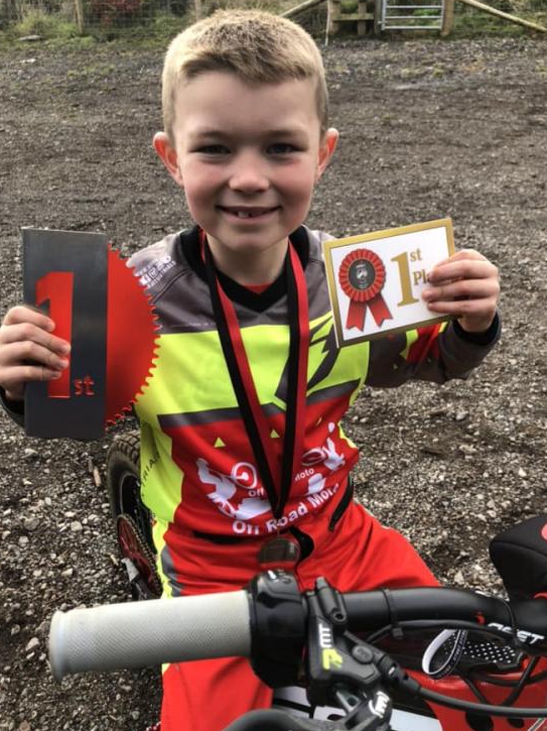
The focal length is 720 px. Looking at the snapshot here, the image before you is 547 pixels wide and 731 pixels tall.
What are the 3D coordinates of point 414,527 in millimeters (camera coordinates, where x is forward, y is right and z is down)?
(2909, 565, 649)

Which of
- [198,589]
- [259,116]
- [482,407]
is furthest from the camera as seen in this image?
[482,407]

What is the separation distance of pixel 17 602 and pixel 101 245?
1.83 metres

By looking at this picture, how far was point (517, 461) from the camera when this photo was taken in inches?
126

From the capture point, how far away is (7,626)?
2.47m

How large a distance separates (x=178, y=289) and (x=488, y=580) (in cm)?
170

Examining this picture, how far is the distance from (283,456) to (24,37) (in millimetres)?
14440

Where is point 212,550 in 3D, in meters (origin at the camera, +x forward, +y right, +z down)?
(1.68, -0.14, 0.43)

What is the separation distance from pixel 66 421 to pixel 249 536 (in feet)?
2.05

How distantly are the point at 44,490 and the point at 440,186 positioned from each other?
4391 millimetres

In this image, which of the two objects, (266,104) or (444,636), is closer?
(444,636)

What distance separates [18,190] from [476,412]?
4.69 metres

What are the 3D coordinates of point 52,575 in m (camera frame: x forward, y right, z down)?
(2.68, -0.81, 0.77)

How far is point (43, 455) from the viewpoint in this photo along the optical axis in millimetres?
3293

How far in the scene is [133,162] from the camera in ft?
23.0

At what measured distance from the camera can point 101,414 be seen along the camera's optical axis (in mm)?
1225

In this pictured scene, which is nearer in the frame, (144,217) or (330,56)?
(144,217)

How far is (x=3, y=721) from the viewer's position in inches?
86.4

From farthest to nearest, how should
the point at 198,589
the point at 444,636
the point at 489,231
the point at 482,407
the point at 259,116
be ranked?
the point at 489,231 → the point at 482,407 → the point at 198,589 → the point at 259,116 → the point at 444,636

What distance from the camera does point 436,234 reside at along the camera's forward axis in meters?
1.39

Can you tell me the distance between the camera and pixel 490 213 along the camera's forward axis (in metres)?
5.57

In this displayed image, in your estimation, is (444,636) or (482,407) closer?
(444,636)

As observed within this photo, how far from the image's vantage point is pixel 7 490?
308 cm
